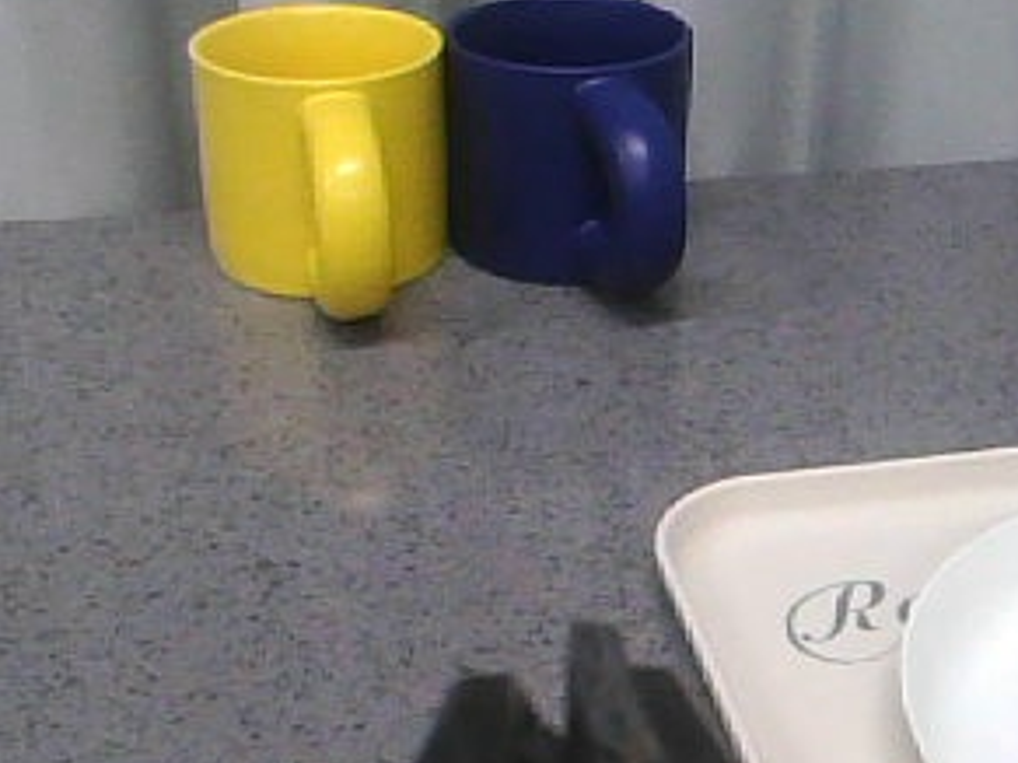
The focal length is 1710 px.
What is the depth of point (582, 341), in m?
0.575
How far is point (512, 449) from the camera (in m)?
0.514
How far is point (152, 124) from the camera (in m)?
0.668
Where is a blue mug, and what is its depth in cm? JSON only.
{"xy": [564, 85], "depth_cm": 57.1}
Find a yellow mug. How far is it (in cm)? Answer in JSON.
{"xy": [316, 96], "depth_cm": 56.3}
